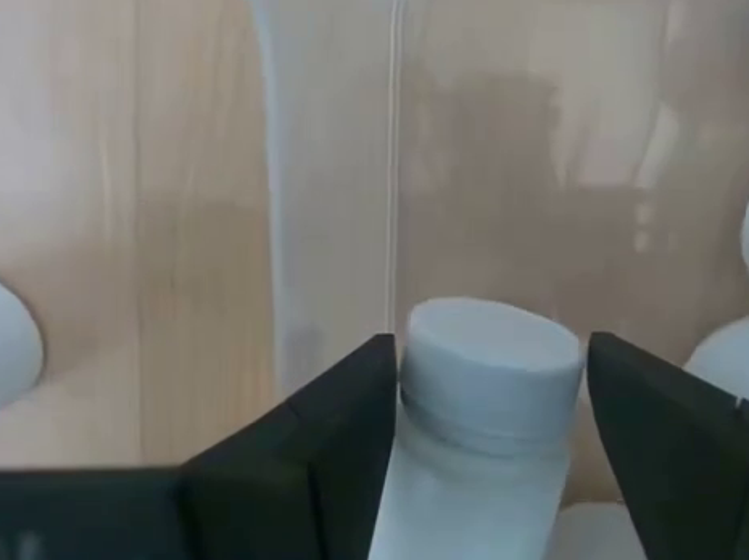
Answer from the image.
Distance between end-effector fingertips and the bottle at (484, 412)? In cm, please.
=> Around 1.6 centimetres
